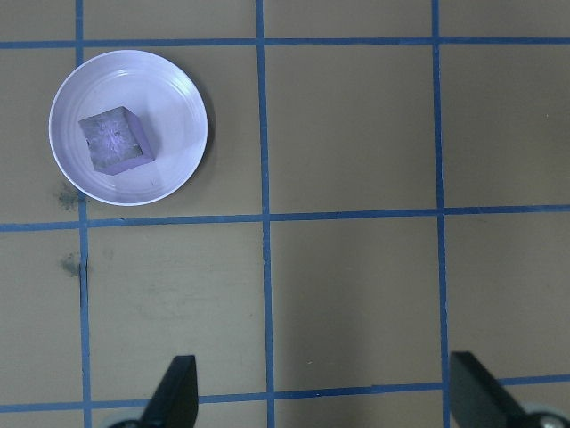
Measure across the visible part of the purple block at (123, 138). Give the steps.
Real size ≈ 6.8 cm
Edge pixels: (89, 150), (143, 131)
Apparent size = √((143 - 89)² + (150 - 131)²) = 57 px
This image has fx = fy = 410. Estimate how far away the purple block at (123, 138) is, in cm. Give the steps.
Distance = focal length · real size / apparent size = 410 · 6.8 / 57 = 48.9 cm
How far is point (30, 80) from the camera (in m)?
0.54
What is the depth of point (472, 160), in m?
0.57
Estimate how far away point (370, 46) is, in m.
0.57
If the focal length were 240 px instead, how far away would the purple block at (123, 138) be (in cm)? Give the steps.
Distance = focal length · real size / apparent size = 240 · 6.8 / 57 = 28.6 cm
